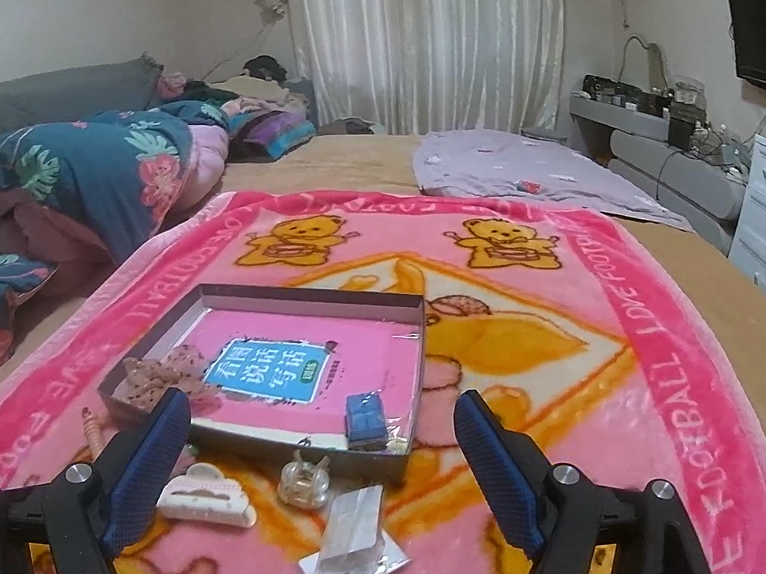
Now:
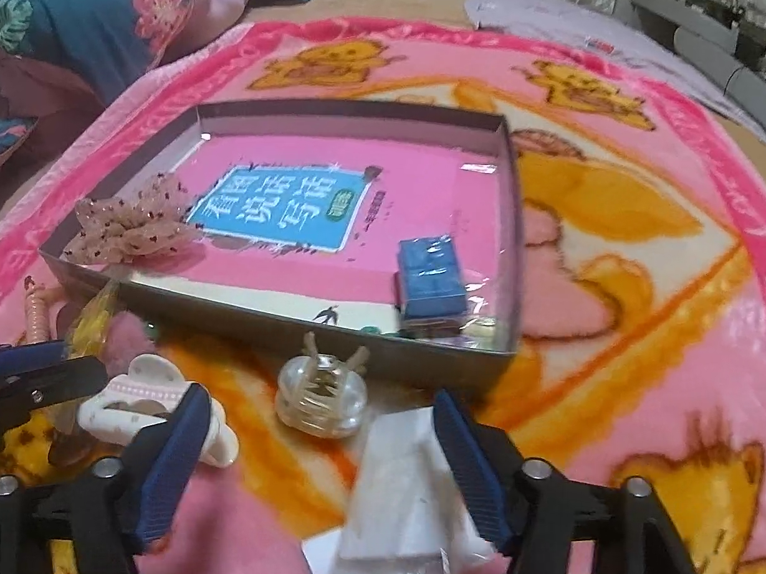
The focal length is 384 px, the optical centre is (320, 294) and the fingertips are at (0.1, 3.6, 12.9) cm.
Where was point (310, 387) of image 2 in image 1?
[298, 477]
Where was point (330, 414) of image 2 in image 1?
[310, 491]
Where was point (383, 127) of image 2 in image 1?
[337, 310]
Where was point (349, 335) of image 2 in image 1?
[319, 450]
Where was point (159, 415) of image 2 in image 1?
[211, 497]
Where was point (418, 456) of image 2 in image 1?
[358, 509]
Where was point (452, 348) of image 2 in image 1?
[378, 454]
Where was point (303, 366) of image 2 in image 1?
[294, 466]
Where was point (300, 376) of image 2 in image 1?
[293, 472]
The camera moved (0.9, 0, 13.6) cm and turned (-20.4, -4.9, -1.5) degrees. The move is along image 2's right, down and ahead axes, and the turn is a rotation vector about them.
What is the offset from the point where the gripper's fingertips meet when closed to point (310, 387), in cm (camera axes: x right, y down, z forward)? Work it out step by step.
Same point in image 1: (298, 477)
Lens distortion: too large to triangulate
Depth ≈ 14.0 cm
Right of the camera = (x - centre x) × depth / focal length = (310 - 320) × 14.0 / 384 = -0.4 cm
Down from the camera = (y - centre y) × depth / focal length = (387 - 294) × 14.0 / 384 = 3.4 cm
Offset = (right, down, depth) - fingertips = (-0.4, 3.4, 14.0) - (0.1, 3.6, 12.9) = (-0.5, -0.2, 1.1) cm
Between the fingers? maybe
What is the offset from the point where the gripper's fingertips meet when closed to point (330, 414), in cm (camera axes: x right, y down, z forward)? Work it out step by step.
Same point in image 1: (310, 491)
Lens distortion: too large to triangulate
Depth ≈ 14.1 cm
Right of the camera ≈ 0.3 cm
Down from the camera ≈ 4.6 cm
Offset = (right, down, depth) - fingertips = (0.3, 4.6, 14.1) - (0.1, 3.6, 12.9) = (0.2, 1.0, 1.2) cm
Between the fingers? maybe
